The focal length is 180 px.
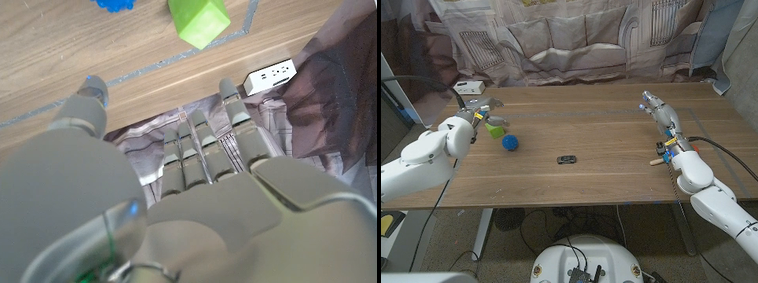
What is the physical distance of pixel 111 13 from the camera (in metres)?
0.232

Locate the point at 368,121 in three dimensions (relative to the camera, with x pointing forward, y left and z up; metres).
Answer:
(0.543, -0.548, 0.055)

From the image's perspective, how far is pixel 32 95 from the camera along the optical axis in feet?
1.067

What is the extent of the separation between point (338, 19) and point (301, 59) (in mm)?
145

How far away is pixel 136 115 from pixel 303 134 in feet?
1.802

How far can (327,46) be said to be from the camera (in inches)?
23.03

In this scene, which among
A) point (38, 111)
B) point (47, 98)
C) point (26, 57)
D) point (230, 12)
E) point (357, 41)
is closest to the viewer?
point (26, 57)

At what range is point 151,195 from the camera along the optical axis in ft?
1.972

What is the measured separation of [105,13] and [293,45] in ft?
1.526

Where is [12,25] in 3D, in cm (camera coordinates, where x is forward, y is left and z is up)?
(20.4, 20.5, 12.4)

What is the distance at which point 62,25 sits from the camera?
0.732ft

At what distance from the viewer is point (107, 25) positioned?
244mm

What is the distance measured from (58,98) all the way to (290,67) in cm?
61.6

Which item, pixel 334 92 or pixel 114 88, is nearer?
pixel 114 88

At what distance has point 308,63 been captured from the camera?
588mm

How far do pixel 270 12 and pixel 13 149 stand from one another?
73.5cm

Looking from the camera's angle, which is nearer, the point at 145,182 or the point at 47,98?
the point at 47,98

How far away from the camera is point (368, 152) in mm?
539

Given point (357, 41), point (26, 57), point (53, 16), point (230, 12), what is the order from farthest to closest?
point (357, 41) > point (230, 12) > point (26, 57) > point (53, 16)

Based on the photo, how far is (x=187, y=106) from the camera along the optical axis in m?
0.646

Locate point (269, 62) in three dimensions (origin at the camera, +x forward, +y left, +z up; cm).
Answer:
(52.1, -23.7, 21.1)

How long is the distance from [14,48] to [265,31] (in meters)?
0.430

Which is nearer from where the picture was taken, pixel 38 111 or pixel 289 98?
pixel 38 111
